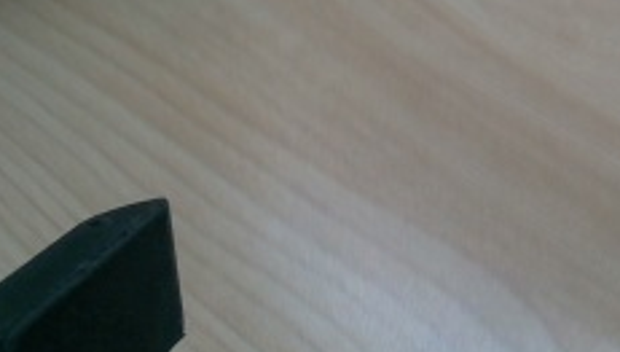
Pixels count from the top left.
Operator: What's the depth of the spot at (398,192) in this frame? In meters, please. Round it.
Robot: 0.19 meters or so.
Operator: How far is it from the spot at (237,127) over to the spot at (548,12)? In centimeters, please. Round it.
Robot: 13 centimeters
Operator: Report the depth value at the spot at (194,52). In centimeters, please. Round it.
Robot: The spot at (194,52) sits about 23 centimeters away.
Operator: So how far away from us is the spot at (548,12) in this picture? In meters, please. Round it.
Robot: I'd estimate 0.23 meters.
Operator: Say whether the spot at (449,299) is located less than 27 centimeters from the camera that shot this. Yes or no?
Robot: yes
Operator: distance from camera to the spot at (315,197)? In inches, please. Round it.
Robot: Close to 8 inches.
